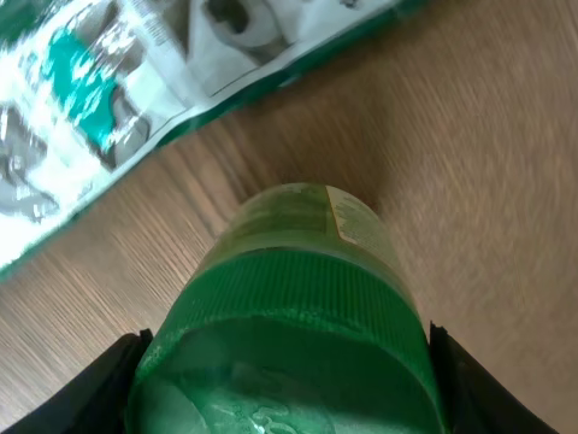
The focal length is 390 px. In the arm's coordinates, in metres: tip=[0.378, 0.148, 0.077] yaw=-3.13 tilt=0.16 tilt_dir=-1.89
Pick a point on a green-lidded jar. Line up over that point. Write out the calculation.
Green-lidded jar: at (288, 353)
Where the gripper would land: (277, 359)
Error right in the picture ≈ 0.001 m
Error up in the picture ≈ 0.015 m
Picture right, in the arm's axes = (cos(yaw), sin(yaw)) = (cos(-3.13), sin(-3.13)) = (-1.000, -0.012)
Picture up, in the arm's axes = (-sin(yaw), cos(yaw)) = (0.012, -1.000)
Move = error right × picture right + error up × picture up = 0.001 × (-1.000, -0.012) + 0.015 × (0.012, -1.000) = (-0.001, -0.015) m
New position = tip + move = (0.378, 0.148) + (-0.001, -0.015) = (0.377, 0.133) m
Distance to move = √((-0.001)² + (-0.015)²) = 0.015 m
Lined up before the move (within 0.02 m)? 0.015 < 0.02, so yes
